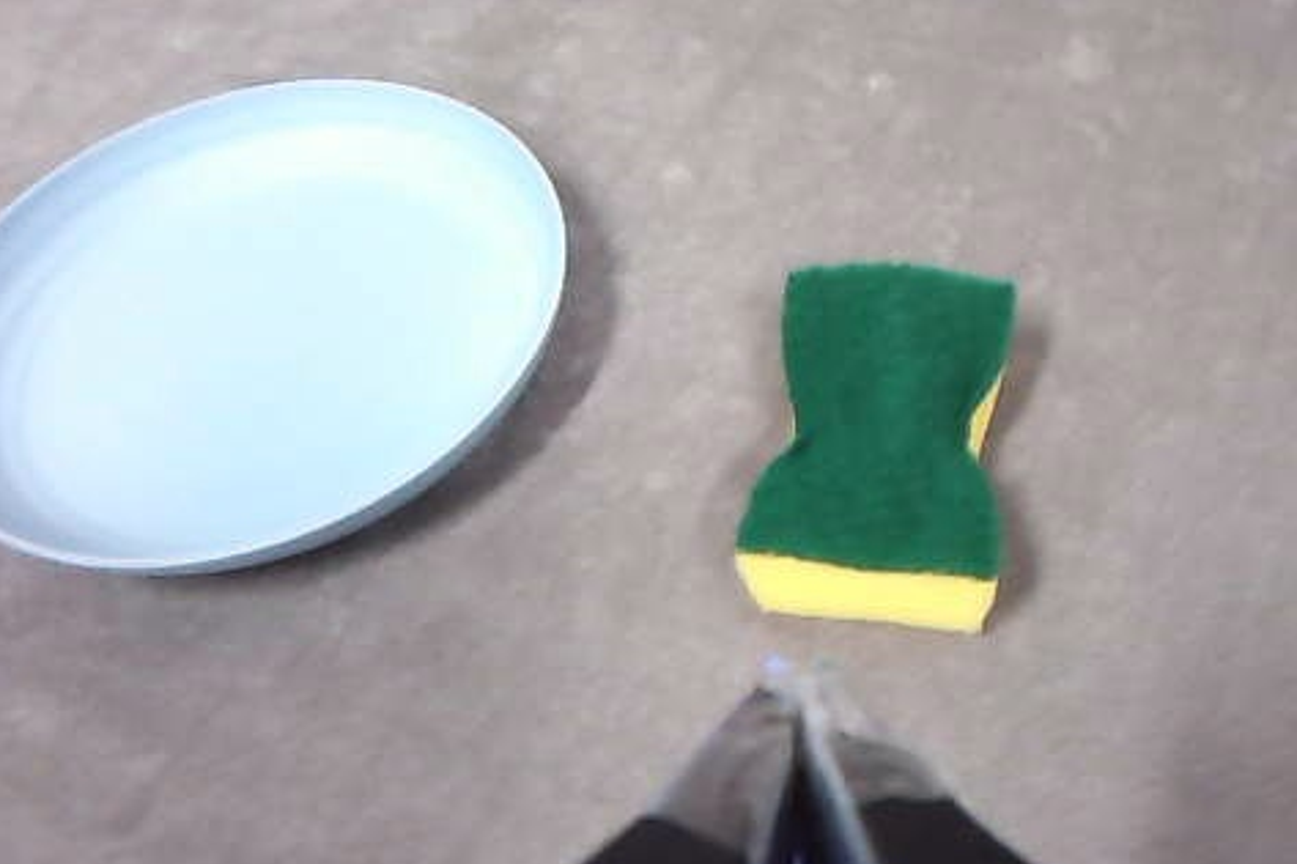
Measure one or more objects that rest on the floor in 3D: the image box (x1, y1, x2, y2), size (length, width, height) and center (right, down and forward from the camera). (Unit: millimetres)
- green and yellow sponge: [738, 263, 1015, 631]; [97, 65, 39]; [65, 4, 338] mm

